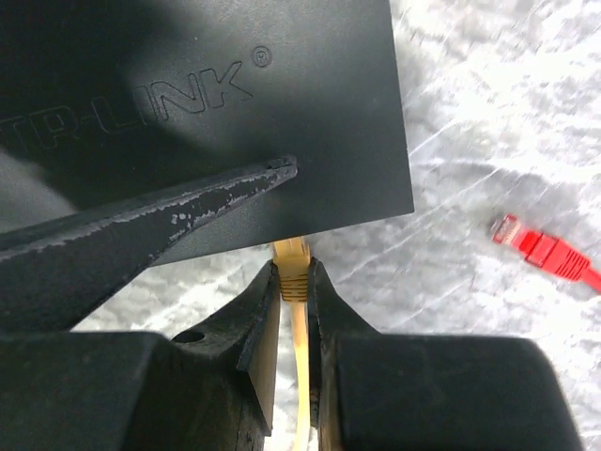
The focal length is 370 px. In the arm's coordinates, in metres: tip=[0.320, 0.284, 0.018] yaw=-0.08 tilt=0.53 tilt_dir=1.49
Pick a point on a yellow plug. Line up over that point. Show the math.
Yellow plug: at (292, 261)
Spot straight below the gripper: (294, 269)
Offset right in the picture ≈ 0.000 m
Offset up in the picture ≈ 0.009 m
Picture right, in the arm's axes = (cos(yaw), sin(yaw)) = (cos(-0.08), sin(-0.08)) = (0.997, -0.080)
Picture up, in the arm's axes = (-sin(yaw), cos(yaw)) = (0.080, 0.997)
Move = offset right * picture right + offset up * picture up = 0.000 * (0.997, -0.080) + 0.009 * (0.080, 0.997) = (0.001, 0.009) m
New position = tip + move = (0.320, 0.284) + (0.001, 0.009) = (0.321, 0.293) m
Length of the move = sqrt(0.001^2 + 0.009^2) = 0.009 m
Lined up before the move (within 0.02 m)? 0.009 < 0.02, so yes
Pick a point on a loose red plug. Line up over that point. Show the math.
Loose red plug: at (537, 246)
Spot straight below the gripper: (294, 269)
Offset right in the picture ≈ 0.091 m
Offset up in the picture ≈ 0.013 m
Picture right, in the arm's axes = (cos(yaw), sin(yaw)) = (cos(-0.08), sin(-0.08)) = (0.997, -0.080)
Picture up, in the arm's axes = (-sin(yaw), cos(yaw)) = (0.080, 0.997)
Move = offset right * picture right + offset up * picture up = 0.091 * (0.997, -0.080) + 0.013 * (0.080, 0.997) = (0.092, 0.006) m
New position = tip + move = (0.320, 0.284) + (0.092, 0.006) = (0.412, 0.290) m
Length of the move = sqrt(0.092^2 + 0.006^2) = 0.092 m
Lined up before the move (within 0.02 m)? 0.092 >= 0.02, so no
